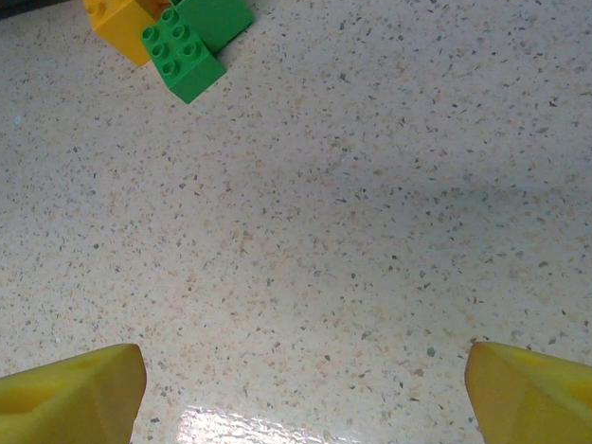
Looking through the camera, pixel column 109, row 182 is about 24.1 cm away.
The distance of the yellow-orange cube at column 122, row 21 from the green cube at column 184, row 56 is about 4.8 cm.
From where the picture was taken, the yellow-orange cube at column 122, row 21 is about 21.9 cm away.
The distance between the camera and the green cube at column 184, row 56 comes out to 21.0 cm.
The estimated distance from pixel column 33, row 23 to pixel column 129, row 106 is 14.2 cm.
